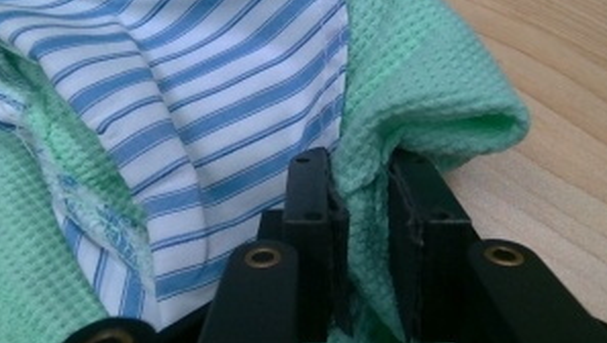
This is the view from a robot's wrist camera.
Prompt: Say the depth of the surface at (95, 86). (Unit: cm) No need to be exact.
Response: I'd say 8 cm.

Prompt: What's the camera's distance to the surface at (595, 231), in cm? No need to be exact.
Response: It's about 11 cm away.

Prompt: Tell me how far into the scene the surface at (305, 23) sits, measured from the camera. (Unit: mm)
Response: Estimated at 100 mm.

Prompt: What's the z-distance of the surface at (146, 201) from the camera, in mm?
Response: I'd estimate 81 mm.

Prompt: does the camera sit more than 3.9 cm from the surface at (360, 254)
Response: yes

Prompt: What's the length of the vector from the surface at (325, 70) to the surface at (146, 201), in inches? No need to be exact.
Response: 2 in

